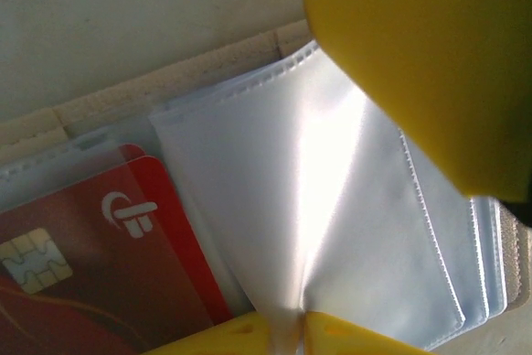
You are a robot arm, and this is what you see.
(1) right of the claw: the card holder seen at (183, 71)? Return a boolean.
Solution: False
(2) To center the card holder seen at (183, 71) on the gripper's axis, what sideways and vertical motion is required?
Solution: 21 mm left and 63 mm up
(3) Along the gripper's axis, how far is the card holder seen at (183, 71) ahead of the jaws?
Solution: Around 6 mm
